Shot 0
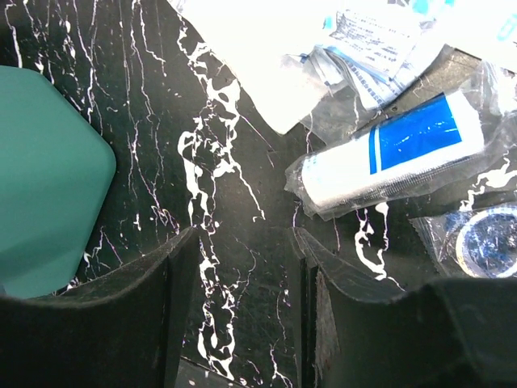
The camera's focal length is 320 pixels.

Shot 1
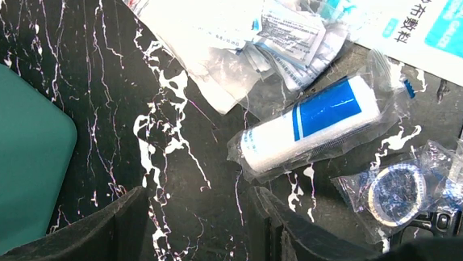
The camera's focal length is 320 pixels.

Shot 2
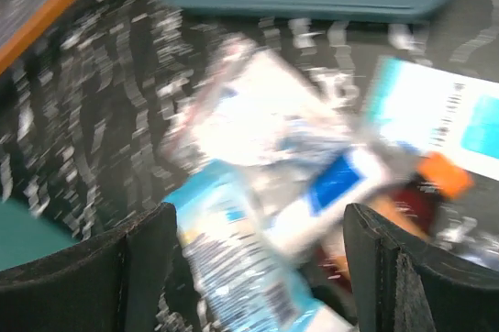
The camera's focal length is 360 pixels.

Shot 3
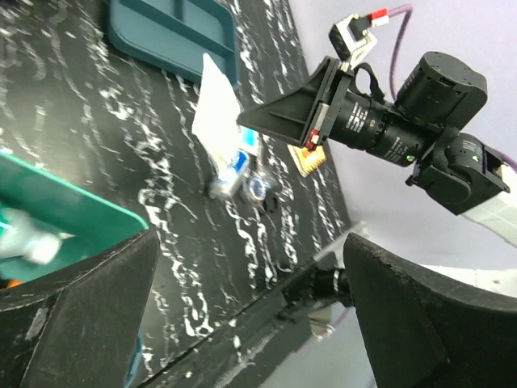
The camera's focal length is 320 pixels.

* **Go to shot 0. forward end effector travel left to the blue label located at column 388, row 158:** 2.4 centimetres
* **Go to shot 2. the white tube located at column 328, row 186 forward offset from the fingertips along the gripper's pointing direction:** 4.4 centimetres
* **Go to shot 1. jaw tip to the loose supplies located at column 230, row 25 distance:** 10.3 centimetres
